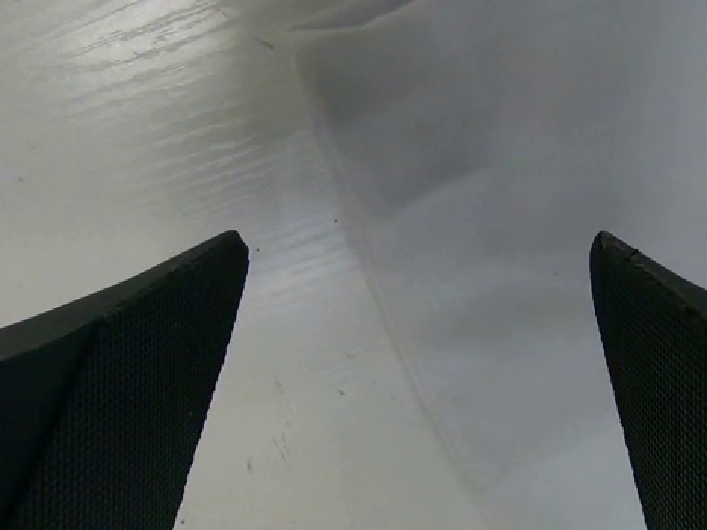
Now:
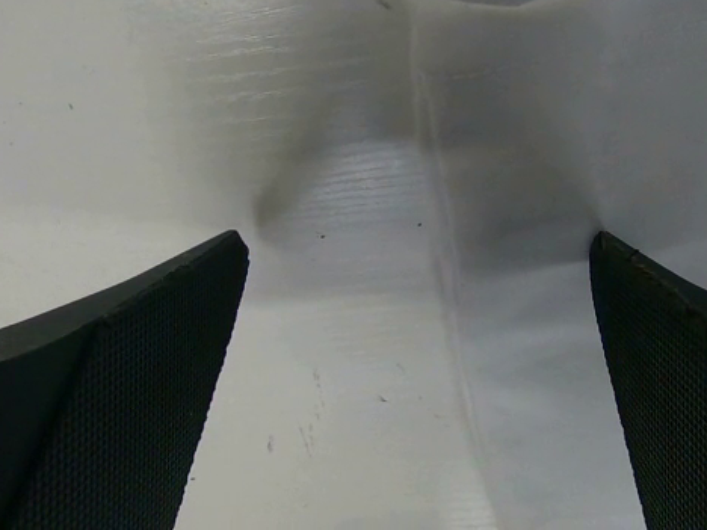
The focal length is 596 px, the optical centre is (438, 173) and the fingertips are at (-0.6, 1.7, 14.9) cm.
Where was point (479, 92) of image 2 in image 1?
[354, 98]
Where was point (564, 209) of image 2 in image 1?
[448, 186]
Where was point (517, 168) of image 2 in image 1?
[400, 156]
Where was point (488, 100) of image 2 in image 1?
[362, 103]
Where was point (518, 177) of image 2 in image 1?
[403, 163]
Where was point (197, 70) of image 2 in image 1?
[126, 124]
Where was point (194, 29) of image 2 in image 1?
[118, 93]
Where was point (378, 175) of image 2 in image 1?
[291, 183]
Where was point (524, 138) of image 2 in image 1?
[399, 129]
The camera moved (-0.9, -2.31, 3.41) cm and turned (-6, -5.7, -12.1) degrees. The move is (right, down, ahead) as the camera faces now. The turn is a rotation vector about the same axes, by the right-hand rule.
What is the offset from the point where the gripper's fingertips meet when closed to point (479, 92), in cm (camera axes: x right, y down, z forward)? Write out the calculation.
Match in image 1: (354, 98)
Lens distortion: small
With the camera's turn undone = (354, 98) rotated by (6, 5.7, 12.1) degrees = (437, 25)
Parallax in y = 25 - 92 = -67 px
Pixels from centre = 25 - 173 = -148 px
Depth = (focal length * move down - pixels from centre * move ahead) / parallax = (596 * (-2.31) - (-148) * 3.41) / (-67) = (-1376.76 - (-504.68)) / (-67) = -872.08 / (-67) = 13.0 cm
Right of the camera = (x - centre x) * depth / focal length = (479 - 438) * 13.0 / 596 = 0.9 cm
Down from the camera = (y - centre y) * depth / focal length = (92 - 173) * 13.0 / 596 = -1.8 cm
From the fingertips = (right, down, depth) - fingertips = (0.9, -1.8, 13.0) - (-0.6, 1.7, 14.9) = (1.5, -3.5, -1.9) cm
Between the fingers? no
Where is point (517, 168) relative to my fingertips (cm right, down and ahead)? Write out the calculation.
Match in image 1: (400, 156)
Lens distortion: small
With the camera's turn undone = (400, 156) rotated by (6, 5.7, 12.1) degrees = (470, 92)
Parallax in y = 92 - 168 = -76 px
Pixels from centre = 92 - 173 = -81 px
Depth = (focal length * move down - pixels from centre * move ahead) / parallax = (596 * (-2.31) - (-81) * 3.41) / (-76) = (-1376.76 - (-276.21)) / (-76) = -1100.55 / (-76) = 14.5 cm
Right of the camera = (x - centre x) * depth / focal length = (517 - 438) * 14.5 / 596 = 1.9 cm
Down from the camera = (y - centre y) * depth / focal length = (168 - 173) * 14.5 / 596 = -0.1 cm
From the fingertips = (right, down, depth) - fingertips = (1.9, -0.1, 14.5) - (-0.6, 1.7, 14.9) = (2.5, -1.8, -0.4) cm
Between the fingers? maybe
